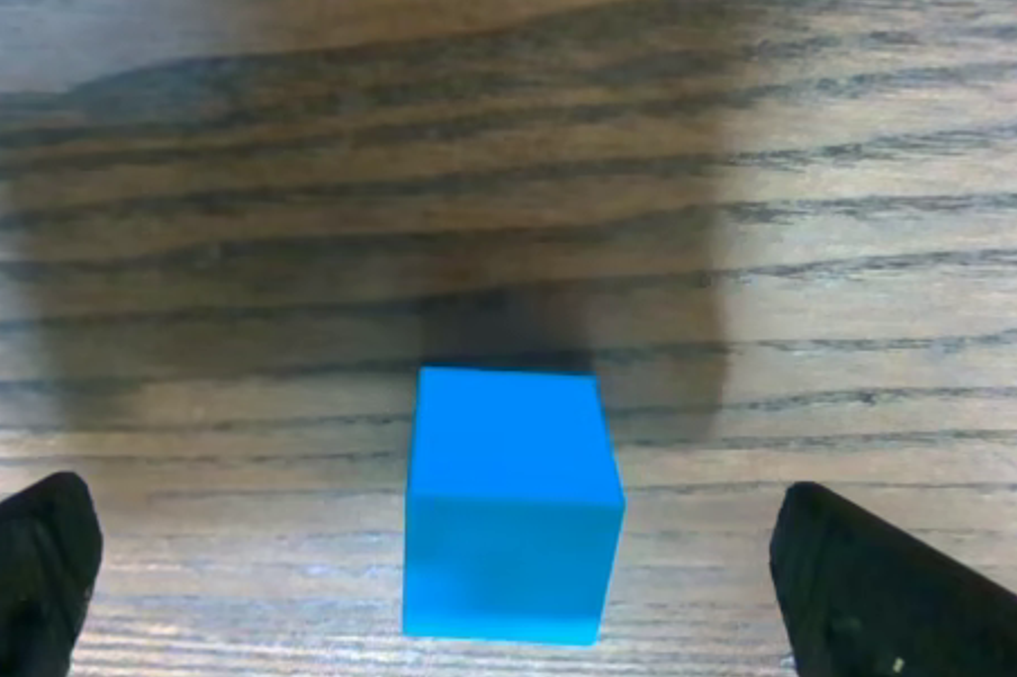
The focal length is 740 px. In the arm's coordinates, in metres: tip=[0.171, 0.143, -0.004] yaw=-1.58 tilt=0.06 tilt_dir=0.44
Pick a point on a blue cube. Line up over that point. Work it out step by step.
Blue cube: pixel (516, 495)
Spot straight below the gripper: (433, 519)
Error right in the image ≈ 0.010 m
Error up in the image ≈ 0.012 m
Image right, in the arm's axes = (cos(yaw), sin(yaw)) = (cos(-1.58), sin(-1.58)) = (-0.009, -1.000)
Image up, in the arm's axes = (-sin(yaw), cos(yaw)) = (1.000, -0.009)
Move = error right × image right + error up × image up = 0.010 × (-0.009, -1.000) + 0.012 × (1.000, -0.009) = (0.012, -0.010) m
New position = tip + move = (0.171, 0.143) + (0.012, -0.010) = (0.183, 0.133) m
Length of the move = √(0.012² + (-0.010)²) = 0.016 m
Lined up before the move (within 0.02 m)? 0.016 < 0.02, so yes
